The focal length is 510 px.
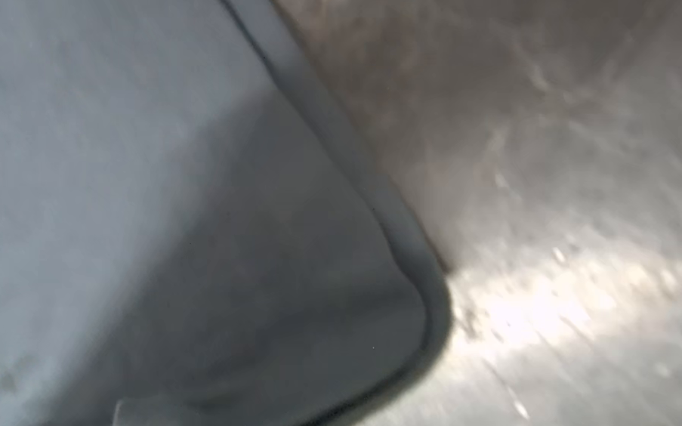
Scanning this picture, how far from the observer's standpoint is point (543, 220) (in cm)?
12.4

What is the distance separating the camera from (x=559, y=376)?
0.452 feet

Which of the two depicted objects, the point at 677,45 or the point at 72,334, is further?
the point at 72,334

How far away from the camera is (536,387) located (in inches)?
5.54

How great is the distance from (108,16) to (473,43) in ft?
0.30

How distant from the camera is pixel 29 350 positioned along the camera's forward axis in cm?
18.8

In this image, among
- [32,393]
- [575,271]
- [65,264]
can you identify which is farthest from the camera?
[32,393]

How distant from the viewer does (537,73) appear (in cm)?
11.3

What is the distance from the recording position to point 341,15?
116 millimetres

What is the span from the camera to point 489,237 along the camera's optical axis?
12.8cm

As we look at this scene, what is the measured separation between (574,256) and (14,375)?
0.21m

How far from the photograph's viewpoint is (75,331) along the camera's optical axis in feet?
0.57

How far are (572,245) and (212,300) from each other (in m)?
0.09

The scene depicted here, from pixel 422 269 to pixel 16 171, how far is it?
0.14 metres

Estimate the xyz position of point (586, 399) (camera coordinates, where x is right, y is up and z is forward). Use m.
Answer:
(0.053, -0.041, 0.139)

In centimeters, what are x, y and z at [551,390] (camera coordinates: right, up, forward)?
(4.7, -4.0, 14.0)

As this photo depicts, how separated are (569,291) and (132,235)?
0.383ft

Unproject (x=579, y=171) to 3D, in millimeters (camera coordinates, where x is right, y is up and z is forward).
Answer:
(45, 8, 118)

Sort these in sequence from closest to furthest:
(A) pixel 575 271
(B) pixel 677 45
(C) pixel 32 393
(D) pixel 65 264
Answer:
(B) pixel 677 45 < (A) pixel 575 271 < (D) pixel 65 264 < (C) pixel 32 393

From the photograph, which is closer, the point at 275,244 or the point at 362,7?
the point at 362,7

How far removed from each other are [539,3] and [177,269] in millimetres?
112

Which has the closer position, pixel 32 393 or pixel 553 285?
pixel 553 285

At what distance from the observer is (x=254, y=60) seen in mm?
124
